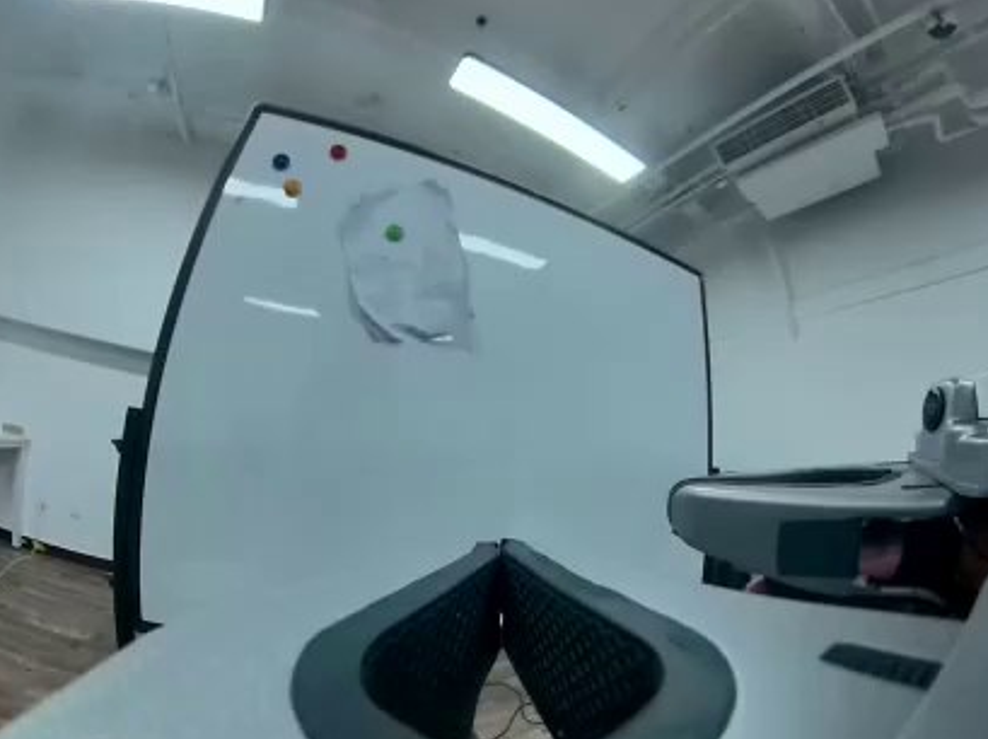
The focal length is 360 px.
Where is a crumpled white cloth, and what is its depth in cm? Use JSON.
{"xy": [402, 281], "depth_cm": 63.6}
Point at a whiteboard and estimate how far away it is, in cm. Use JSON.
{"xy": [426, 472], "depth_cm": 60.1}
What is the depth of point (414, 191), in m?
0.672
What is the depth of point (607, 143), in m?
1.912
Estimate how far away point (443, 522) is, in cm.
59.7
